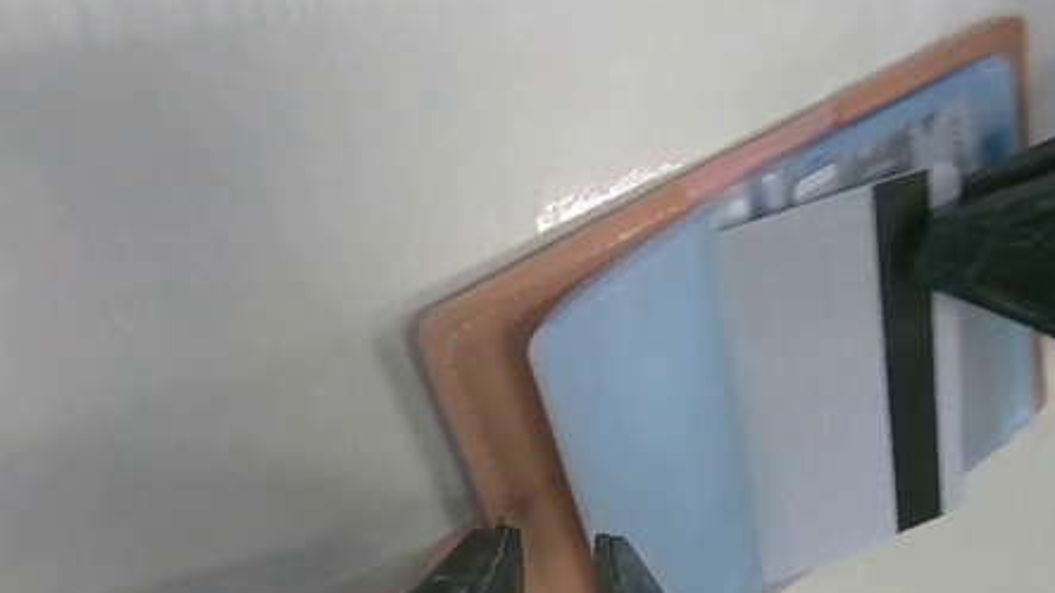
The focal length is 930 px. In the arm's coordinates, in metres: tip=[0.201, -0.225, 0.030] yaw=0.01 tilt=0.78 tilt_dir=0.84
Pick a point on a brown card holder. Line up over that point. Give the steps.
Brown card holder: pixel (472, 336)
Spot straight below the gripper: (481, 492)
Offset right in the image ≈ 0.000 m
Offset up in the image ≈ 0.029 m
Image right, in the arm's axes = (cos(yaw), sin(yaw)) = (cos(0.01), sin(0.01)) = (1.000, 0.010)
Image up, in the arm's axes = (-sin(yaw), cos(yaw)) = (-0.010, 1.000)
Move = offset right × image right + offset up × image up = 0.000 × (1.000, 0.010) + 0.029 × (-0.010, 1.000) = (0.000, 0.029) m
New position = tip + move = (0.201, -0.225) + (0.000, 0.029) = (0.201, -0.196) m
Length of the move = √(0.000² + 0.029²) = 0.029 m
Lined up already (within 0.02 m)? 0.029 ≥ 0.02, so no
